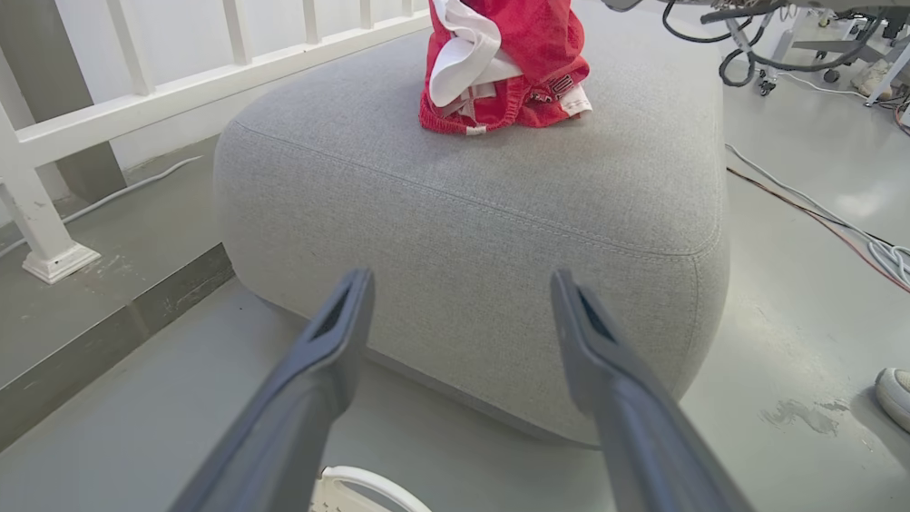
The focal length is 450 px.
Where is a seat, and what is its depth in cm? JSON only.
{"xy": [457, 211], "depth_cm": 37.4}
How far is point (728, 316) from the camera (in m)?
0.776
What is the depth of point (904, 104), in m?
2.048
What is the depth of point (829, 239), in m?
1.031
